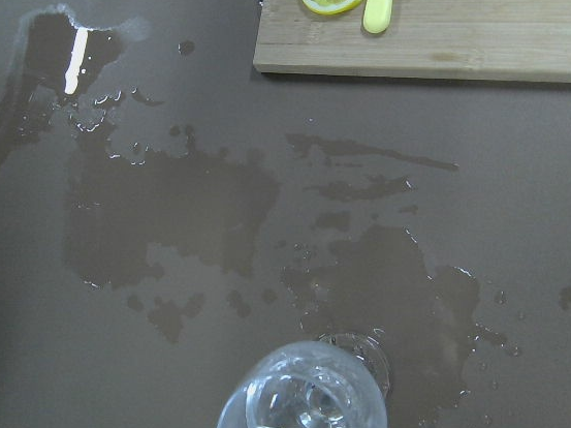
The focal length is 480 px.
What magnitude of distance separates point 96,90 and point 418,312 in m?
0.379

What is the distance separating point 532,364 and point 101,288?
370mm

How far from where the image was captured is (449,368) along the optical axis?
36.6cm

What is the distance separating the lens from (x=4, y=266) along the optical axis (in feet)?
1.577

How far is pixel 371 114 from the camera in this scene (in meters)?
0.413

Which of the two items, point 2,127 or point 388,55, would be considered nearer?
point 388,55

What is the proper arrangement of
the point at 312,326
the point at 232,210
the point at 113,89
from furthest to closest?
1. the point at 113,89
2. the point at 232,210
3. the point at 312,326

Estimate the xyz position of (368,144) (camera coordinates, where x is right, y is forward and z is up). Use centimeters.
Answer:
(7.0, 41.0, 5.9)

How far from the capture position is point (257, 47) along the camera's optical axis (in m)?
0.432

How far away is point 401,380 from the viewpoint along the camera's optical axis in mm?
373

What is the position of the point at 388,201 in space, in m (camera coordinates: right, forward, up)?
(0.085, 0.398, 0.011)

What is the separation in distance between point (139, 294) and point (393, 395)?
0.781ft

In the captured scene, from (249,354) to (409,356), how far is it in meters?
0.131

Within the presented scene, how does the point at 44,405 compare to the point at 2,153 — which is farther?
the point at 2,153

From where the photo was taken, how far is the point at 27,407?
447mm

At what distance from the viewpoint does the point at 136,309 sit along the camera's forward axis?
1.433 ft

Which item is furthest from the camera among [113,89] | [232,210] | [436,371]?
[113,89]

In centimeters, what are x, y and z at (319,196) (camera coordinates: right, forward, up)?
(2.9, 41.2, 1.5)

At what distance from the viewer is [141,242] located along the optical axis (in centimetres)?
44.7

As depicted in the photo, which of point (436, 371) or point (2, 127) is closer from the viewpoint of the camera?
point (436, 371)

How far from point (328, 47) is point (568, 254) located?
251 millimetres

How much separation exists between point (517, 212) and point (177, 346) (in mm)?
303

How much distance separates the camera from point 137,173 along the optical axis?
0.461 m
